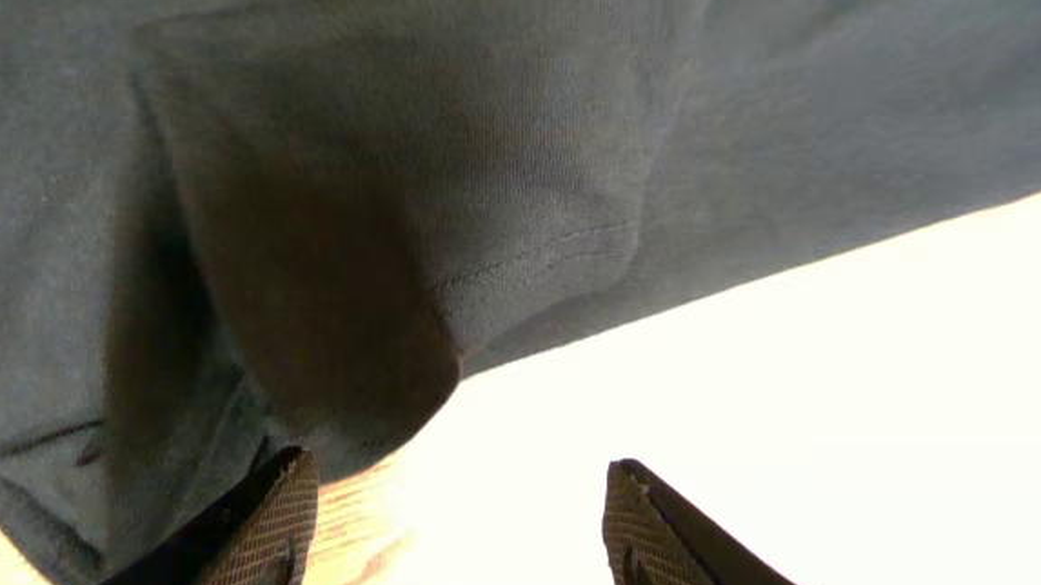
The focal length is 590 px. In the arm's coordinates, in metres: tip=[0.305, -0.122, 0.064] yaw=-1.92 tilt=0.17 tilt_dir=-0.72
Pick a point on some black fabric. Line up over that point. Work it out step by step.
Black fabric: pixel (295, 175)
Spot straight below the gripper: (445, 316)
Gap right in the image ≈ -0.038 m
Gap up in the image ≈ 0.039 m
Image right, in the arm's axes = (cos(yaw), sin(yaw)) = (cos(-1.92), sin(-1.92)) = (-0.342, -0.940)
Image up, in the arm's axes = (-sin(yaw), cos(yaw)) = (0.940, -0.342)
Move = gap right × image right + gap up × image up = -0.038 × (-0.342, -0.940) + 0.039 × (0.940, -0.342) = (0.050, 0.022) m
New position = tip + move = (0.305, -0.122) + (0.050, 0.022) = (0.355, -0.100) m
Length of the move = √(0.050² + 0.022²) = 0.055 m
Lined up already (within 0.02 m)? 0.055 ≥ 0.02, so no
